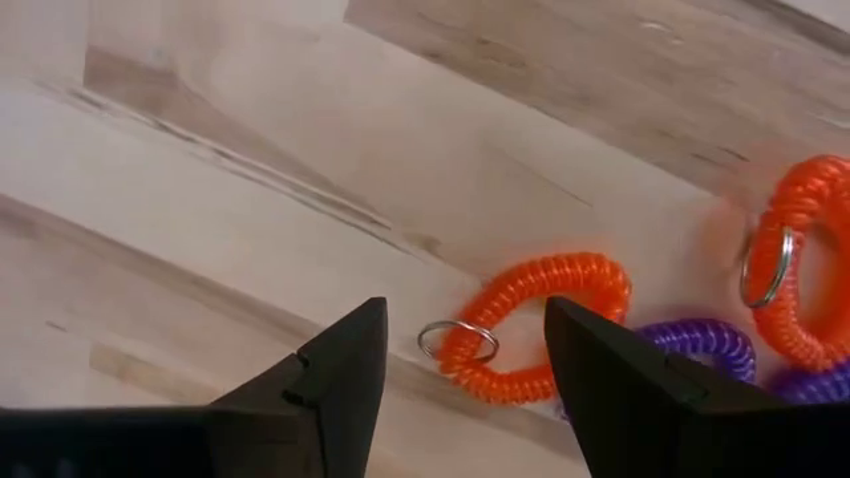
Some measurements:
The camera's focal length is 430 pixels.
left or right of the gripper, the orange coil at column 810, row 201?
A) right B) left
A) right
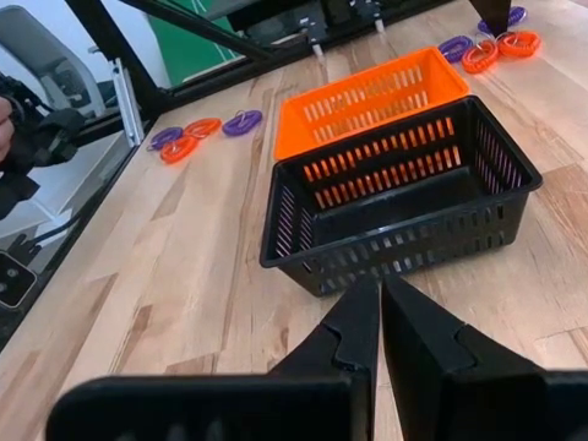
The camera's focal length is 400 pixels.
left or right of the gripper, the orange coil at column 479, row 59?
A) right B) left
A) right
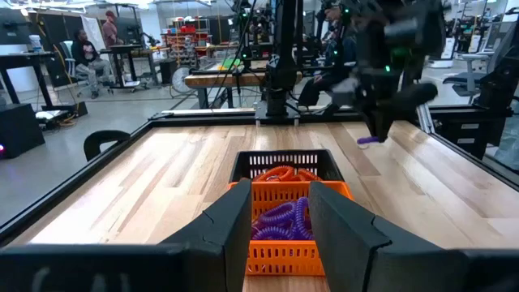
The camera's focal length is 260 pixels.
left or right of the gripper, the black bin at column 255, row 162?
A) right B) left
B) left
